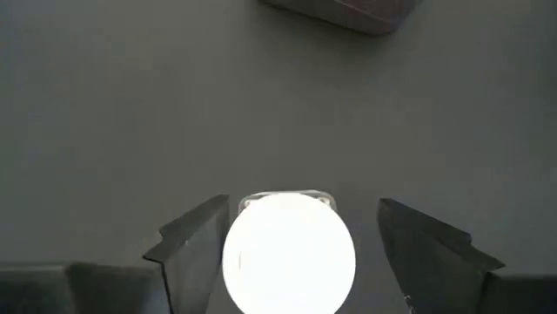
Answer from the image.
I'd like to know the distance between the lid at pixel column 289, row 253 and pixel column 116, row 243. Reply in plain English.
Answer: It comes to 16.9 centimeters.
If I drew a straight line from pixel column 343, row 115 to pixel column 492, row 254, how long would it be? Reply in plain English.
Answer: That's roughly 15.2 centimeters.
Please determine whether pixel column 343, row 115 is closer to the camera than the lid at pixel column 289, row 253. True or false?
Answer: false
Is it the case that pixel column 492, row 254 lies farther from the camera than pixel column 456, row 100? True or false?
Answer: false
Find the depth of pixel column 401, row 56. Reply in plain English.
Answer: 20.9 centimeters or so.
